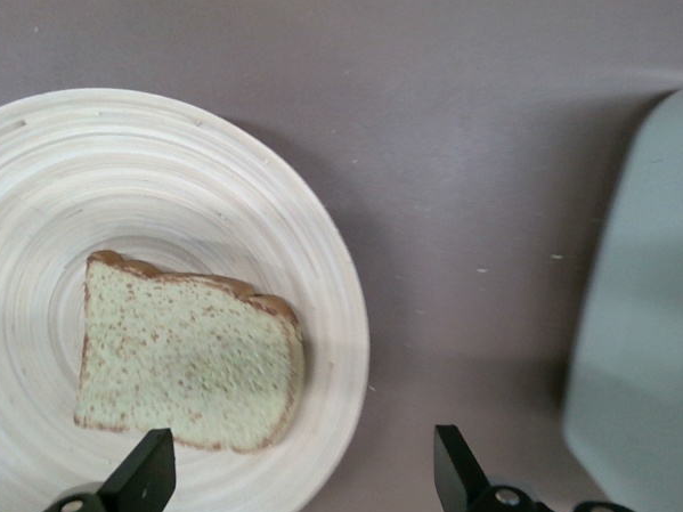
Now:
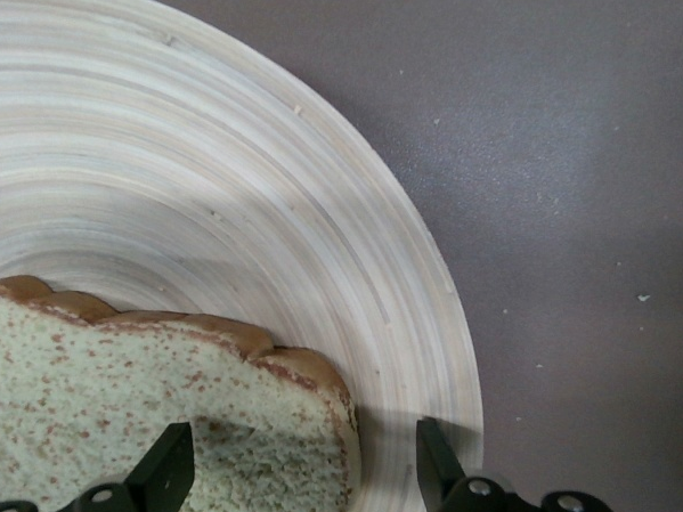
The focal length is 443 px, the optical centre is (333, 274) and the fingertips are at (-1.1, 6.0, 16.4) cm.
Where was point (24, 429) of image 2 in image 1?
[108, 340]
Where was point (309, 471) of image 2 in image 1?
[273, 363]
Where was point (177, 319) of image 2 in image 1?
[199, 276]
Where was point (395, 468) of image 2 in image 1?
[323, 364]
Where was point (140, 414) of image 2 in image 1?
[177, 331]
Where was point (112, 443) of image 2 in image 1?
[159, 348]
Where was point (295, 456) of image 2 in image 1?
[265, 354]
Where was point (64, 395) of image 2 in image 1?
[132, 319]
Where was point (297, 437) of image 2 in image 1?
[265, 343]
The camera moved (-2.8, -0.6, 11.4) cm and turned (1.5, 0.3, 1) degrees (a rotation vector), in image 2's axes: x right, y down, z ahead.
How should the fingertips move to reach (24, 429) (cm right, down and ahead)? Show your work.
Match in image 1: (108, 340)
Lens distortion: small
Corrected for the turn = (108, 340) rotated by (-1.5, -0.3, -1) degrees = (105, 356)
Disparity in x = 105 - 24 = 81 px
Pixels from centre = 105 - 333 = -228 px
Depth = (focal length * move right - pixels from centre * move ahead) / disparity = (443 * (-2.8) - (-228) * 11.4) / 81 = (-1240.4 - (-2599.2)) / 81 = 1358.8 / 81 = 16.8 cm
Right of the camera ~ -11.9 cm
Down from the camera ~ 6.0 cm
From the fingertips = (right, down, depth) - fingertips = (-11.9, 6.0, 16.8) - (-1.1, 6.0, 16.4) = (-10.8, 0.0, 0.4) cm
Between the fingers? no
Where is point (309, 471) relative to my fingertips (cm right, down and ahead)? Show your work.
Match in image 1: (273, 363)
Lens distortion: small
Corrected for the turn = (273, 363) rotated by (-1.5, -0.3, -1) degrees = (272, 376)
Disparity in y = 376 - 471 = -95 px
Pixels from centre = 376 - 274 = 102 px
Depth = (focal length * move down - pixels from centre * move ahead) / disparity = (443 * (-0.6) - 102 * 11.4) / (-95) = (-265.8 - 1162.8) / (-95) = -1428.6 / (-95) = 15.0 cm
Right of the camera = (x - centre x) * depth / focal length = (309 - 333) * 15.0 / 443 = -0.8 cm
Down from the camera = (y - centre y) * depth / focal length = (471 - 274) * 15.0 / 443 = 6.7 cm
From the fingertips = (right, down, depth) - fingertips = (-0.8, 6.7, 15.0) - (-1.1, 6.0, 16.4) = (0.3, 0.7, -1.4) cm
Between the fingers? yes
